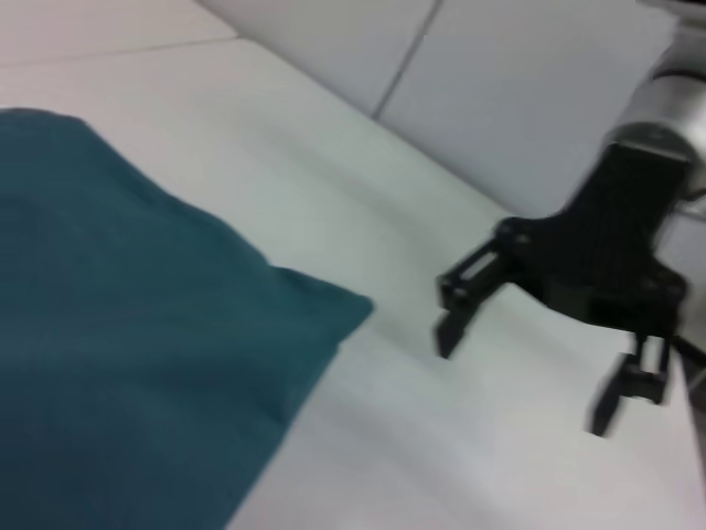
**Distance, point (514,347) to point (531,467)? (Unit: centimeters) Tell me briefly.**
Close to 12.2 cm.

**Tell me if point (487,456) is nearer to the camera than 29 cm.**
no

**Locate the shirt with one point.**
(111,332)

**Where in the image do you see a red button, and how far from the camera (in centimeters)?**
I don't see the red button anywhere in the frame.

